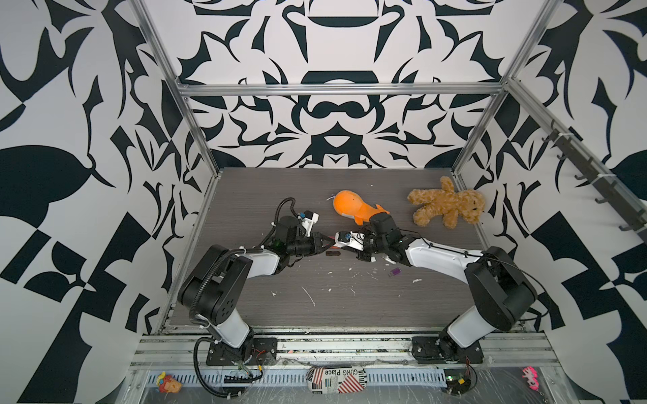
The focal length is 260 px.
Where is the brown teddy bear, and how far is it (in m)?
(467, 205), 1.000 m
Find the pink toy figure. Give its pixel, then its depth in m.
(531, 375), 0.712 m
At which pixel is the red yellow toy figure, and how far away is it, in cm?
(165, 383), 67.9 cm
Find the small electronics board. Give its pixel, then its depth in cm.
(456, 378), 72.7 cm
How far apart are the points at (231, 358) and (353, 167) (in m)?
0.90
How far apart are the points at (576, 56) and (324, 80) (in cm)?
72.7
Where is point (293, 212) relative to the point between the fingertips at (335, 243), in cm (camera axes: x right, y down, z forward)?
-13.9, -10.6, -3.0
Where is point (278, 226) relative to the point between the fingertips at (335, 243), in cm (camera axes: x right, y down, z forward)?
-16.6, -7.4, -15.1
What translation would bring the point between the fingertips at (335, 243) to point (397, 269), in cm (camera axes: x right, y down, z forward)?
22.4, 10.2, 3.8
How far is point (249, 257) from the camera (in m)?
0.55
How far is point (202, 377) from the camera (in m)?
0.71
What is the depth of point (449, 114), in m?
1.05
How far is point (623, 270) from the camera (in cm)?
57.9
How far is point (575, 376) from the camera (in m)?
0.71
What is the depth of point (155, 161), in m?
0.84
